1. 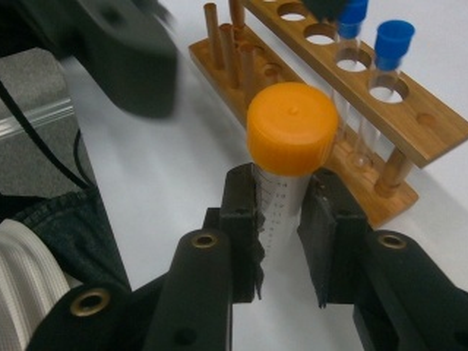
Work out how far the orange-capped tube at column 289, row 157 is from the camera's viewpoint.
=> Estimated at 0.057 m.
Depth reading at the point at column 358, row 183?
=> Approximately 0.220 m.
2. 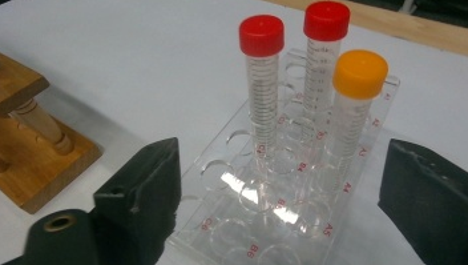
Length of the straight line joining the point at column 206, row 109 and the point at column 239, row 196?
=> Looks like 0.153 m.
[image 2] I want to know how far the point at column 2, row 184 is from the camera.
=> About 0.230 m from the camera.
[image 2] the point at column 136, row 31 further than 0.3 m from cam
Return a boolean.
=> True
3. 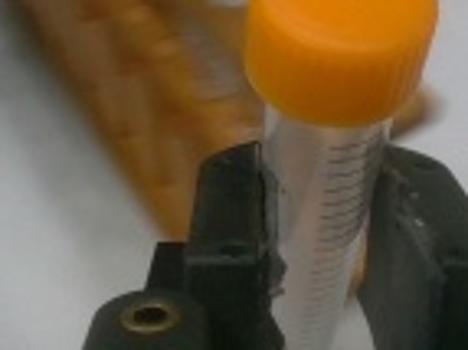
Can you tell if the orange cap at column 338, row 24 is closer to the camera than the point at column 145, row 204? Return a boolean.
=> True
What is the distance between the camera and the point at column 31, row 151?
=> The depth is 0.302 m.
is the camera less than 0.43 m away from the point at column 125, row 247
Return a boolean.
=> True
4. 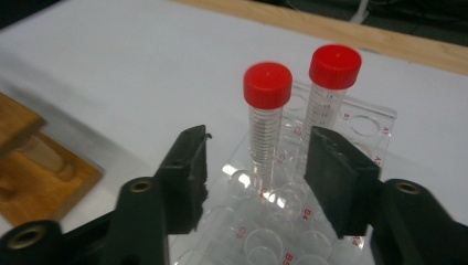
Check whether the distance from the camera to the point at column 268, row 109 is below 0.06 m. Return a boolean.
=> False
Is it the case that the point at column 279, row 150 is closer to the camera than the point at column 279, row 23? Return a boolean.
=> True
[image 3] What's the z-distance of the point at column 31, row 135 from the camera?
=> Looks like 0.308 m.
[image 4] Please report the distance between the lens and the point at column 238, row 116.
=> The camera is 0.255 m from the point at column 238, row 116.
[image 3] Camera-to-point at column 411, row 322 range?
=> About 0.081 m.
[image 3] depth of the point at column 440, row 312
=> I'd say 0.074 m.
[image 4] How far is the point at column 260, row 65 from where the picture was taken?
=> I'd estimate 0.104 m.
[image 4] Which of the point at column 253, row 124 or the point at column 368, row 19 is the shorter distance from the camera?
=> The point at column 253, row 124 is nearer.
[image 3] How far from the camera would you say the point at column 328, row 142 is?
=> Close to 0.079 m.
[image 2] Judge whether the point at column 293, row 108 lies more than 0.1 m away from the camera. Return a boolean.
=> True
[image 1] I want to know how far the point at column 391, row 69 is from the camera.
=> The depth is 0.155 m.
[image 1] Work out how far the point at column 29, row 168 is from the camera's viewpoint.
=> It's 1.087 m away.
